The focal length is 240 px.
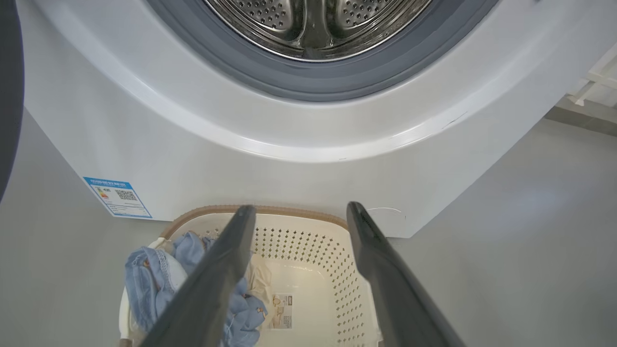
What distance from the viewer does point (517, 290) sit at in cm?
47.7

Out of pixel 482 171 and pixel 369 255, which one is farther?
pixel 482 171

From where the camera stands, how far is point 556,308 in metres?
0.46

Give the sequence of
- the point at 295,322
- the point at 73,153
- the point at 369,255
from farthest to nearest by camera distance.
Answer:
the point at 295,322 → the point at 73,153 → the point at 369,255

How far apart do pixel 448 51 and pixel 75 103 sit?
36.7 cm

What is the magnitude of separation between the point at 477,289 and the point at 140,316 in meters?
0.56

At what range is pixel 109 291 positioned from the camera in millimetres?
344

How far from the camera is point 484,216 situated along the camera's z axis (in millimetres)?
597

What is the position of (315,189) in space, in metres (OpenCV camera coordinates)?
(0.012, 0.032, 0.354)

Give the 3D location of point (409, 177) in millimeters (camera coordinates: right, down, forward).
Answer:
(146, 13, 337)

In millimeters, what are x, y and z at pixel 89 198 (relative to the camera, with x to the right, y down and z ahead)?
(-404, 55, 426)

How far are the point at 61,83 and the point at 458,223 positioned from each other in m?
0.72

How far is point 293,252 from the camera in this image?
0.41 metres

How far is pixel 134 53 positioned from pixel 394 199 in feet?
1.24

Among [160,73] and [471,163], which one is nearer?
[160,73]

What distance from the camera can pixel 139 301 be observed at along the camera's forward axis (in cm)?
22.9

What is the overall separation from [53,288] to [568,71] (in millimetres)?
696

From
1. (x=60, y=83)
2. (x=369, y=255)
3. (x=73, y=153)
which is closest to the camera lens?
(x=369, y=255)

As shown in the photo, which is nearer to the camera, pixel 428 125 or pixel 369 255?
pixel 369 255

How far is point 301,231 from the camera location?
0.37 metres

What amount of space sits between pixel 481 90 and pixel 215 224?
367mm

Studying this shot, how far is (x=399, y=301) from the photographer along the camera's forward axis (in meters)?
0.06

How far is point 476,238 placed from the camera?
1.791 feet
